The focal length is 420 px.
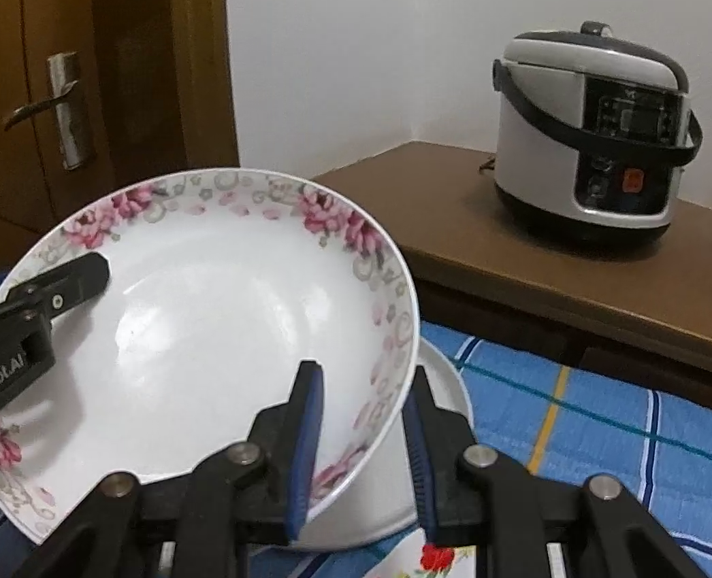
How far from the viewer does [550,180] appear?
33.0 centimetres

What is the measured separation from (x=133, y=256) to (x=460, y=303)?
0.28 m

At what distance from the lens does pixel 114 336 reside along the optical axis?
15.3 cm

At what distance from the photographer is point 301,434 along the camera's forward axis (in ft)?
0.28

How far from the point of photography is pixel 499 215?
1.412 feet

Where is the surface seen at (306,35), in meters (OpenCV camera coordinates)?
(-0.060, -0.306, 0.436)

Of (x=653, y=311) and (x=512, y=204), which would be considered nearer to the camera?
(x=653, y=311)

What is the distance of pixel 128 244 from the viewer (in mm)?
175

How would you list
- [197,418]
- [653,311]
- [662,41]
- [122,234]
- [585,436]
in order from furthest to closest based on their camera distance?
[662,41] > [653,311] > [585,436] > [122,234] > [197,418]

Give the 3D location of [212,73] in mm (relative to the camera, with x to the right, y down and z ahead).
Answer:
(-140, -208, 349)

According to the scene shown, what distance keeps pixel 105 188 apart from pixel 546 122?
53.6cm

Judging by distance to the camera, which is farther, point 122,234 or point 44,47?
point 44,47

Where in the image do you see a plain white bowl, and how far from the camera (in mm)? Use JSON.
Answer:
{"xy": [391, 506], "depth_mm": 206}

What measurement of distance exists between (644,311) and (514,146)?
192mm

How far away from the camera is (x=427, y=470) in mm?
78

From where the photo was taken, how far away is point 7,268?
389 mm

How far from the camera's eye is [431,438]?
8.5 cm

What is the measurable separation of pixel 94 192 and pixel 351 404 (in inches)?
20.37
